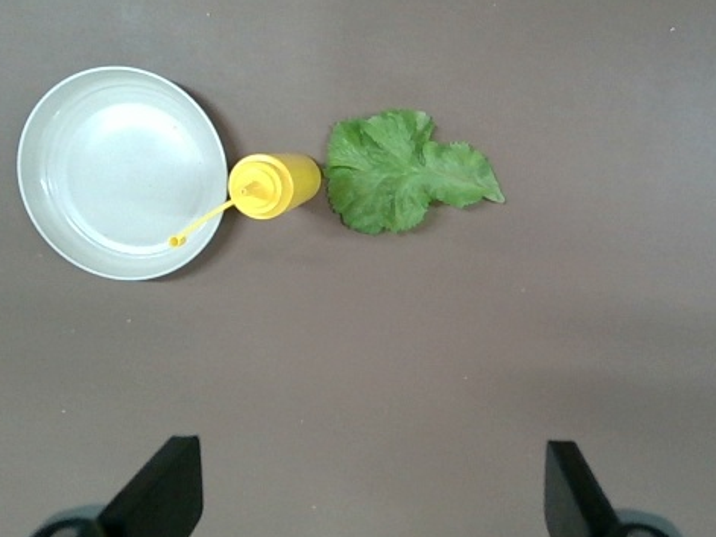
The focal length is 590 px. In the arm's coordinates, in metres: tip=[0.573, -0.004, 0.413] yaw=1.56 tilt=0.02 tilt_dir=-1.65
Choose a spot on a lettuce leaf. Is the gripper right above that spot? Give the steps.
Lettuce leaf: pixel (388, 172)
Where the gripper would land: (412, 252)
Error right in the image ≈ -0.021 m
Error up in the image ≈ 0.078 m
Image right, in the arm's axes = (cos(yaw), sin(yaw)) = (cos(1.56), sin(1.56)) = (0.011, 1.000)
Image up, in the arm's axes = (-sin(yaw), cos(yaw)) = (-1.000, 0.011)
Move = error right × image right + error up × image up = -0.021 × (0.011, 1.000) + 0.078 × (-1.000, 0.011) = (-0.078, -0.020) m
Goal = tip + move = (0.573, -0.004) + (-0.078, -0.020) = (0.495, -0.024) m
Length of the move = √((-0.078)² + (-0.020)²) = 0.081 m
Lined up (within 0.02 m)? 0.081 ≥ 0.02, so no
